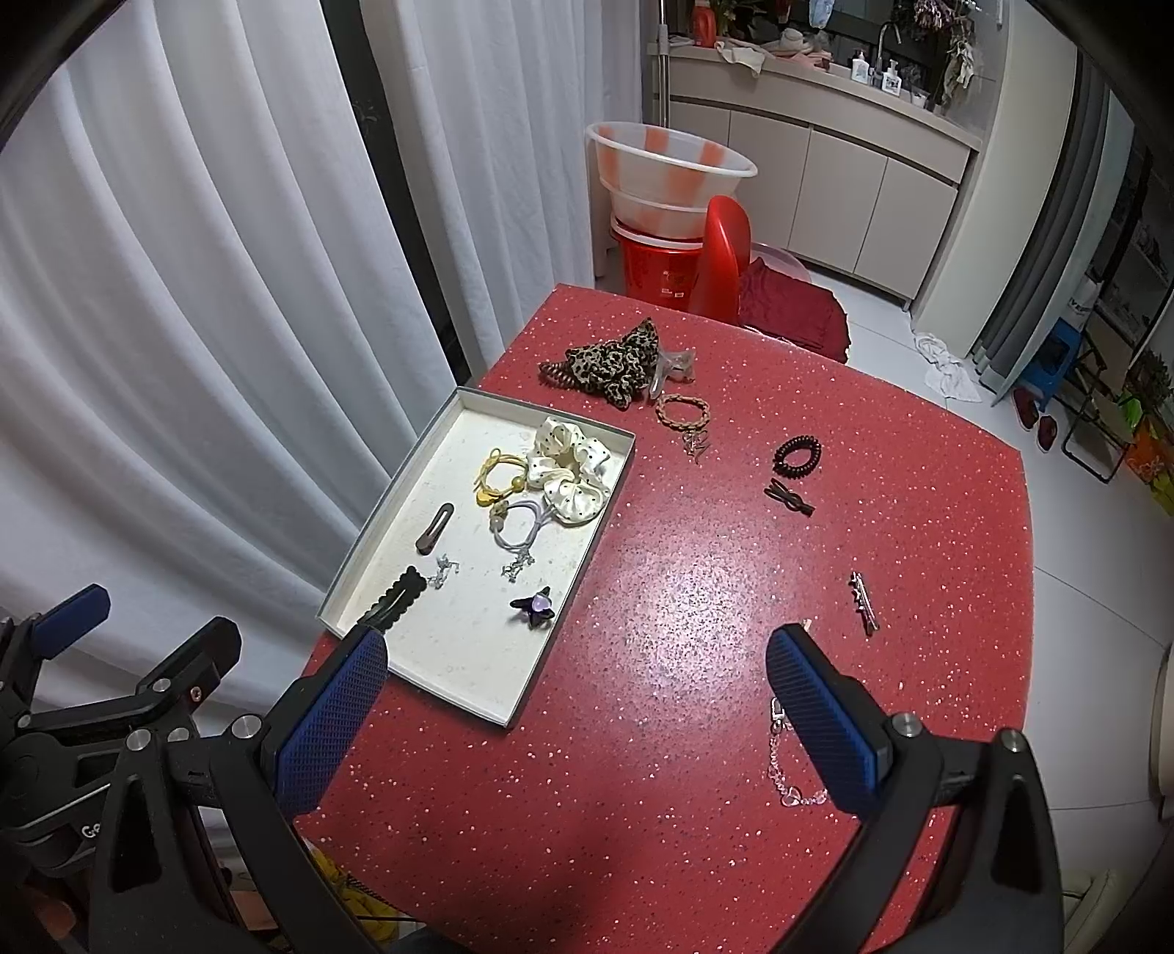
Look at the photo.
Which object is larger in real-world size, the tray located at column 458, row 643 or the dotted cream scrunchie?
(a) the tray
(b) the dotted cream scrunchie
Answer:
(a)
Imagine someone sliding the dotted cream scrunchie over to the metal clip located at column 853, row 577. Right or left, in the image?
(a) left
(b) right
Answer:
(b)
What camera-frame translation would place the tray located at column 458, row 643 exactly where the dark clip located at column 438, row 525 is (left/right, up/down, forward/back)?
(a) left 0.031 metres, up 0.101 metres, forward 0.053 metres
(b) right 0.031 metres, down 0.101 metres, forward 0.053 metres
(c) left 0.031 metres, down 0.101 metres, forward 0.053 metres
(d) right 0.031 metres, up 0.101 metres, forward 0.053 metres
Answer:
(a)
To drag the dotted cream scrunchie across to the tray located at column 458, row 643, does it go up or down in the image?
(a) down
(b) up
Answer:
(a)
